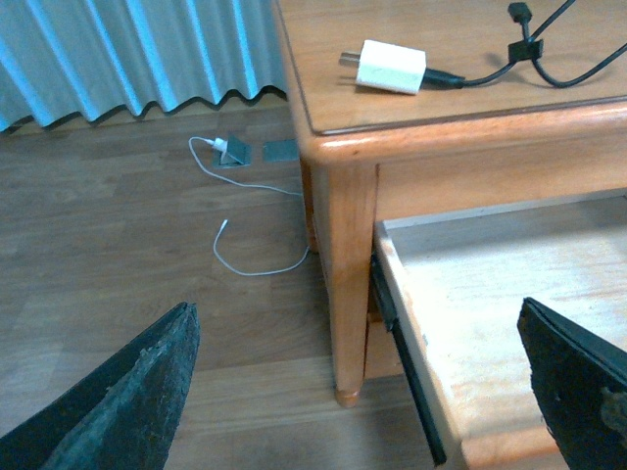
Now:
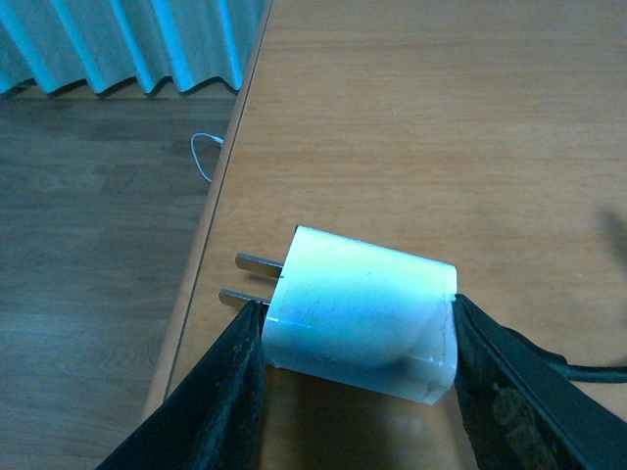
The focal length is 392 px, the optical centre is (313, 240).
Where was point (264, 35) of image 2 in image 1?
[283, 15]
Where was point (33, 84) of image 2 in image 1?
[29, 121]
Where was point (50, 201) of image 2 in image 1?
[71, 208]
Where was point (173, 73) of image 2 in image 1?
[159, 97]
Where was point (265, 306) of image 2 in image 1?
on the gripper
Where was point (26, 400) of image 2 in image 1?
[94, 349]
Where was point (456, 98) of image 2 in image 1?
[396, 26]
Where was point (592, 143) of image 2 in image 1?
[461, 32]
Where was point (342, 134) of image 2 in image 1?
[345, 42]
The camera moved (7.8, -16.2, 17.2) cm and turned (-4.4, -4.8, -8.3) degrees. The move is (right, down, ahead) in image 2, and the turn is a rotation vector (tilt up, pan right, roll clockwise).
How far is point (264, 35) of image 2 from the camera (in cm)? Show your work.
Match in image 1: (283, 15)
Lens distortion: small
Without the rotation = (283, 15) rotated by (4.4, 4.8, 8.3) degrees = (352, -27)
Disparity in x = 352 − 264 = 88 px
Pixels from centre = 352 − 313 = 39 px
Depth = (focal length × move right − pixels from centre × move ahead) ÷ disparity = (392 × 7.8 − 39 × 17.2) ÷ 88 = (3057.6 − 670.8) ÷ 88 = 2386.8 ÷ 88 = 27.1 cm
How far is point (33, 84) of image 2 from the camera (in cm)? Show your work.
Match in image 1: (29, 121)
Lens distortion: small
Without the rotation = (29, 121) rotated by (4.4, 4.8, 8.3) degrees = (90, 58)
Disparity in x = 90 − 33 = 57 px
Pixels from centre = 90 − 313 = -223 px
Depth = (focal length × move right − pixels from centre × move ahead) ÷ disparity = (392 × 7.8 − (-223) × 17.2) ÷ 57 = (3057.6 − (-3835.6)) ÷ 57 = 6893.2 ÷ 57 = 120.9 cm
